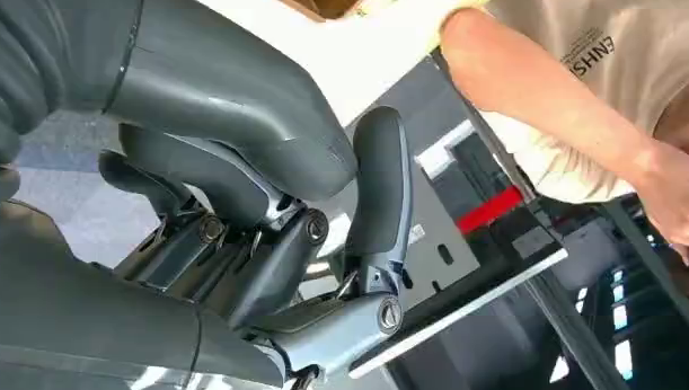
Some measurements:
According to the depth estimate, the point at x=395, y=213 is 13.6 centimeters from the camera.
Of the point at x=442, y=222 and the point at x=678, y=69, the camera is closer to the point at x=678, y=69.
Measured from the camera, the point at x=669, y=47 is 57.9 centimeters away.
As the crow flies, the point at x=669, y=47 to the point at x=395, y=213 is 60.9 centimeters.
